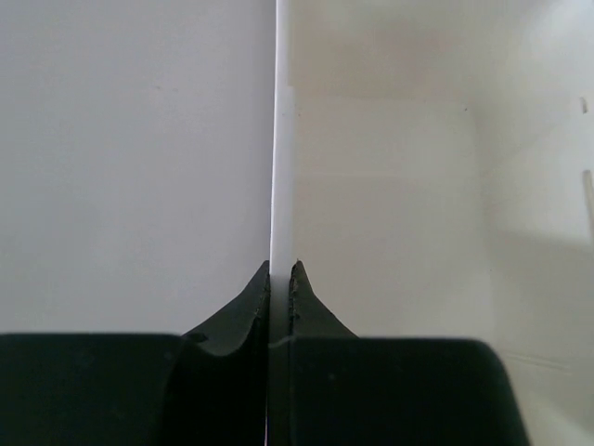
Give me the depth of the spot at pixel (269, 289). around 11.5 cm
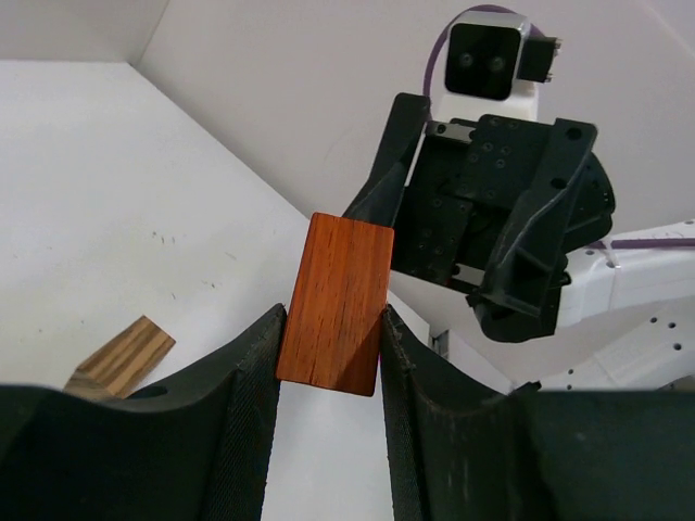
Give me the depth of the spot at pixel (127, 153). around 54.6 cm
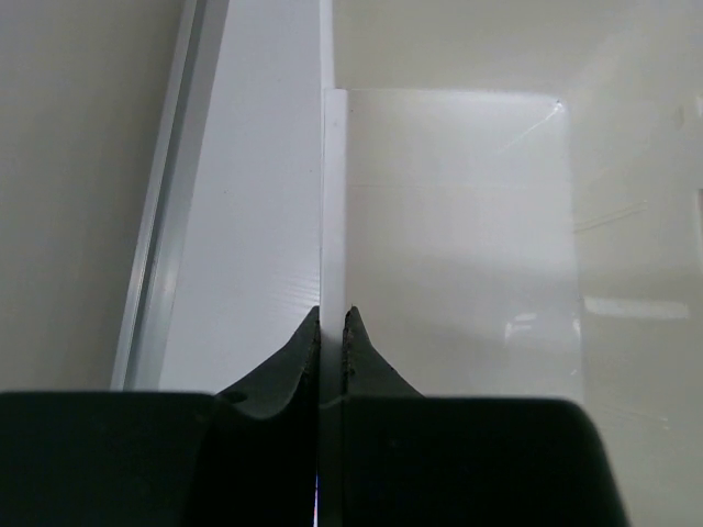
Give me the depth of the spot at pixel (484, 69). around 22.1 cm
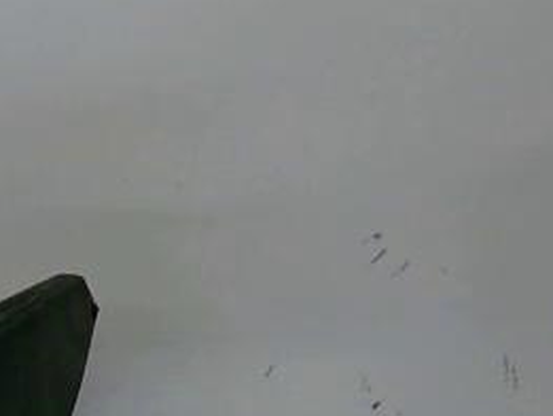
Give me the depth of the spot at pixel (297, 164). around 46.1 cm
